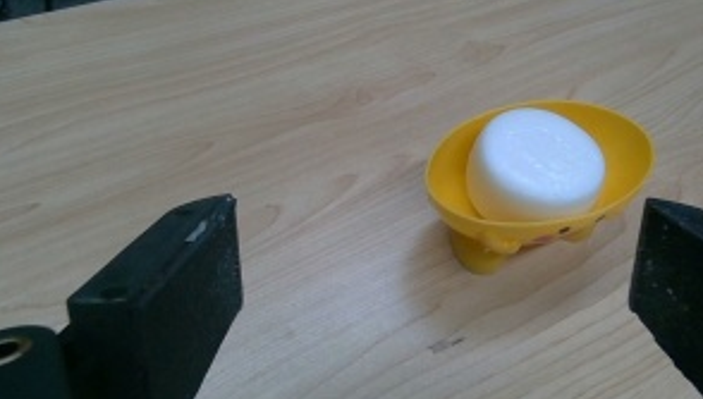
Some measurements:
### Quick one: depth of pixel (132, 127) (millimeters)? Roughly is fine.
Its depth is about 331 millimetres.

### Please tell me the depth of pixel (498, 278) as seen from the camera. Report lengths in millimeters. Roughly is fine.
Roughly 276 millimetres.

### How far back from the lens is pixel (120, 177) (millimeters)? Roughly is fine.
Roughly 308 millimetres from the viewpoint.

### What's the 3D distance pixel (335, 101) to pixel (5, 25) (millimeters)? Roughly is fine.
246 millimetres or so.

